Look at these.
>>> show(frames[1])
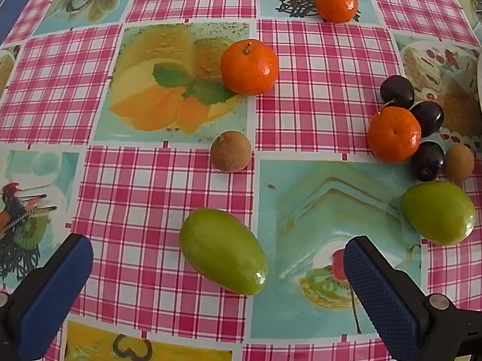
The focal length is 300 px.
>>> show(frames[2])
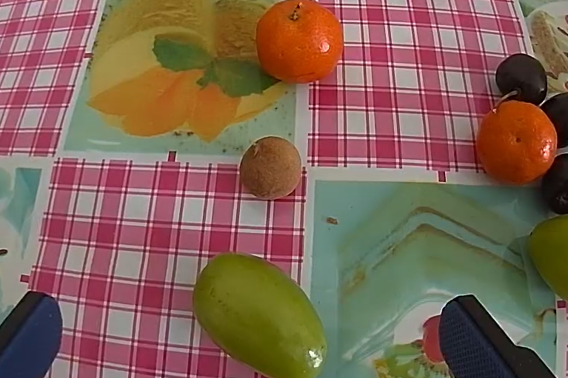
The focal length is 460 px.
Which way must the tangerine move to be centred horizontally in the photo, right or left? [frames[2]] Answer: Left
